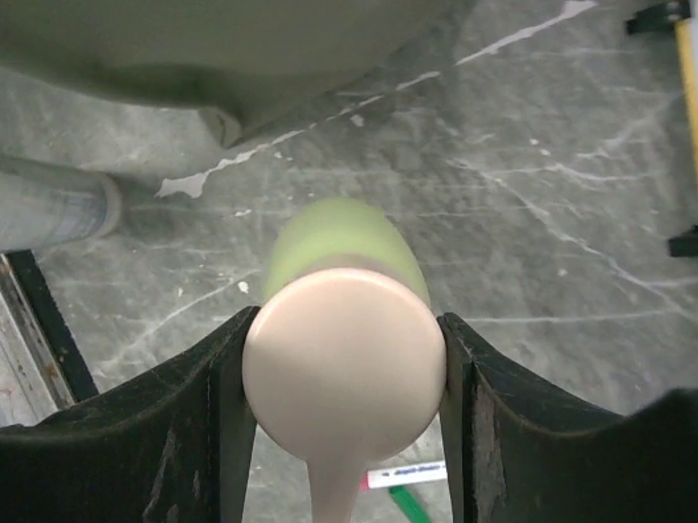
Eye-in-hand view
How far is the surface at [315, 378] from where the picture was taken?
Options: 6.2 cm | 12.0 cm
12.0 cm
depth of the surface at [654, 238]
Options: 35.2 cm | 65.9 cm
35.2 cm
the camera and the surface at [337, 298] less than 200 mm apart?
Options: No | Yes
Yes
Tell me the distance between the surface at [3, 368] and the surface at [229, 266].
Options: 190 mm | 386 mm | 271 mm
190 mm
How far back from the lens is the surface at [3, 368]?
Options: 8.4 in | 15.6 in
15.6 in
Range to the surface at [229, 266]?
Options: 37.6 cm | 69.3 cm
37.6 cm
